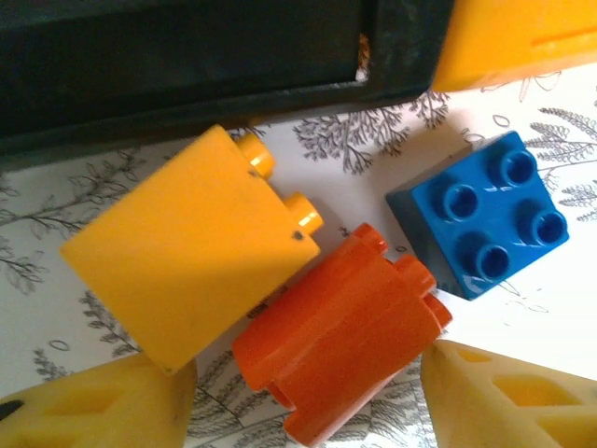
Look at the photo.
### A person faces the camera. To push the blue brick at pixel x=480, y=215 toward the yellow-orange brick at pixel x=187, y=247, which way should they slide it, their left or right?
right

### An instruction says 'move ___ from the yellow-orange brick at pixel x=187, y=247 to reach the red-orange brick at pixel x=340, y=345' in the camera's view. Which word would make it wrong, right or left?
left

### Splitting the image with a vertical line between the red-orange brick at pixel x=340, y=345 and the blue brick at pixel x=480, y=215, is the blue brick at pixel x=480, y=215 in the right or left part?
right

